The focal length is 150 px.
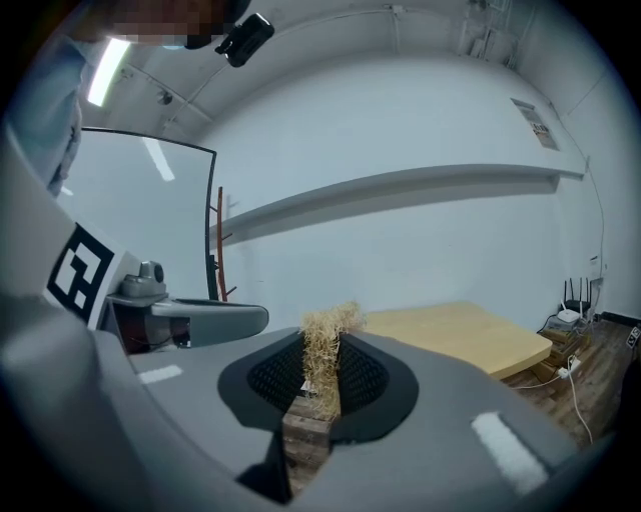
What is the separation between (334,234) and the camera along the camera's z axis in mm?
902

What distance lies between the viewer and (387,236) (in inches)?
31.67

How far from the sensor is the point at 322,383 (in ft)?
0.312

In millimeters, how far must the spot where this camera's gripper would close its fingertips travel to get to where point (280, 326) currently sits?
1027

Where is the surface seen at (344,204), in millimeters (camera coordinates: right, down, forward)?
(137, -296, 890)

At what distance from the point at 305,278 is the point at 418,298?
0.666 metres

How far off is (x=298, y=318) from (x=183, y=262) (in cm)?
72.5

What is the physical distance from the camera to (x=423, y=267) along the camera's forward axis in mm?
731

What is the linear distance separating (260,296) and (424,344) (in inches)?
39.98

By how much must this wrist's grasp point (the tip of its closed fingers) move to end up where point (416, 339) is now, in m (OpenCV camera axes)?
(0.325, 0.238, 0.313)

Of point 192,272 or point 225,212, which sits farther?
point 225,212

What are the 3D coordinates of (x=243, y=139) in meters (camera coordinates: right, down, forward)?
(-0.670, -0.984, 1.042)

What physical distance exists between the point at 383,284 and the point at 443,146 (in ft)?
2.733

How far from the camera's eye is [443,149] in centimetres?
57.3

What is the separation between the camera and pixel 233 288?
0.922 meters

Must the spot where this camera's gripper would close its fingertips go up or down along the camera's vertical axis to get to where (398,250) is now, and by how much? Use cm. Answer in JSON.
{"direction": "up", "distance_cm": 6.7}

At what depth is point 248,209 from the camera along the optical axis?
3.074 ft

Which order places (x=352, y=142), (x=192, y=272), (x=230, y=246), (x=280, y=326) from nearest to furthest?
1. (x=192, y=272)
2. (x=352, y=142)
3. (x=280, y=326)
4. (x=230, y=246)

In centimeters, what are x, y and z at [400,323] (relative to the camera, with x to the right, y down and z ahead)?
(34.0, 30.6, 57.7)

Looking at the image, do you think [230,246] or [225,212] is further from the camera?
[230,246]

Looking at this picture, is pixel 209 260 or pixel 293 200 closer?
pixel 209 260

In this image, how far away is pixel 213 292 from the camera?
0.566 m

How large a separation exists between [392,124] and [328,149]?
0.408 m

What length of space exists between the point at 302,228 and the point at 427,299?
2.787 feet

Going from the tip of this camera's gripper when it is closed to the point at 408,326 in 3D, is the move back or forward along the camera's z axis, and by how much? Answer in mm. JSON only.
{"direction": "forward", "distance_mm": 425}

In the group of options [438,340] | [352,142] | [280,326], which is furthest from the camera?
[280,326]

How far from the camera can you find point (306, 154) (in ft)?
2.704
